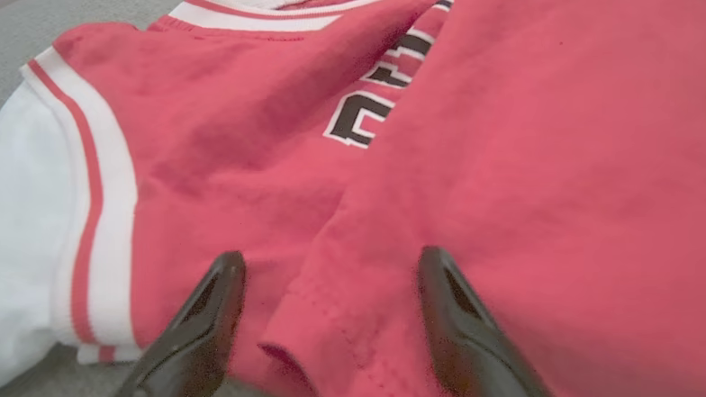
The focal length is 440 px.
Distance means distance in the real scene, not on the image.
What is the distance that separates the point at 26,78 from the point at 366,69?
13.8cm

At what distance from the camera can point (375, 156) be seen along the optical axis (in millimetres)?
119

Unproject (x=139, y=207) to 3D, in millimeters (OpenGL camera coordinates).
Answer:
(-58, -2, -117)

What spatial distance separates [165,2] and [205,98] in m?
0.15

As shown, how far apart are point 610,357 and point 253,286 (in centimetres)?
7.6

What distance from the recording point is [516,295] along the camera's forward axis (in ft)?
0.31

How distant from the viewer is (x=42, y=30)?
255 millimetres

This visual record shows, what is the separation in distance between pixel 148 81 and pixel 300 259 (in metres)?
0.10

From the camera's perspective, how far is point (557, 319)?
8.8 cm

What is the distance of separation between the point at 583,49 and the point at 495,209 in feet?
0.25

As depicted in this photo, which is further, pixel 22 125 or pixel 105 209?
pixel 22 125

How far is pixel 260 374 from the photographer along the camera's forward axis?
89mm

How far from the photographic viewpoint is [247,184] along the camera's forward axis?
0.12m

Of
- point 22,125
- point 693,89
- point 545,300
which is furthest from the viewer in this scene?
point 22,125

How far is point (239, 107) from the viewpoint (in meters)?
0.14

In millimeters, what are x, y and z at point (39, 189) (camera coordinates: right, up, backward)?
(-98, 3, -133)

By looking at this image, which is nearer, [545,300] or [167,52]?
[545,300]

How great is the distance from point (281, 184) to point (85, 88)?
0.315 feet

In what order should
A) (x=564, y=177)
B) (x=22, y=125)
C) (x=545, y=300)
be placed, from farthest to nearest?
1. (x=22, y=125)
2. (x=564, y=177)
3. (x=545, y=300)

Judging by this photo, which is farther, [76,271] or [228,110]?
[228,110]

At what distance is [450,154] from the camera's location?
0.402 feet

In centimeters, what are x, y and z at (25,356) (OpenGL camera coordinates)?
(-7.5, -3.6, -9.4)

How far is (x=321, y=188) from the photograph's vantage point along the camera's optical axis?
123mm
